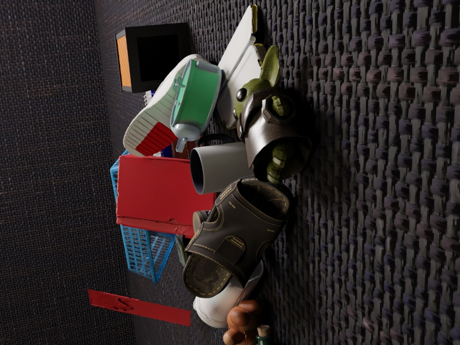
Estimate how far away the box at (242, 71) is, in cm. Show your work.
Edges: (255, 5), (228, 128)
Actual size across the line of sight ≈ 20.7 cm
Size in pixels = √((255 - 228)² + (128 - 5)²) = 126 px
Focal length ≈ 480 px
Depth = focal length · actual size / size in pixels = 480 · 20.7 / 126 = 78.9 cm
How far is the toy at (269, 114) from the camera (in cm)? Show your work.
Edges: (272, 46), (278, 183)
Actual size across the line of sight ≈ 18.3 cm
Size in pixels = √((278 - 272)² + (183 - 46)²) = 137 px
Depth = focal length · actual size / size in pixels = 480 · 18.3 / 137 = 64.1 cm
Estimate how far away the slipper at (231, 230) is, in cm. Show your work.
Edges: (271, 183), (195, 296)
Actual size across the line of sight ≈ 20.9 cm
Size in pixels = √((271 - 195)² + (296 - 183)²) = 136 px
Depth = focal length · actual size / size in pixels = 480 · 20.9 / 136 = 73.8 cm
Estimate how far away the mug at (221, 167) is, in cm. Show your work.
Edges: (190, 171), (252, 171)
Actual size across the line of sight ≈ 10.6 cm
Size in pixels = 252 - 190 = 62 px
Depth = focal length · actual size / size in pixels = 480 · 10.6 / 62 = 82.1 cm
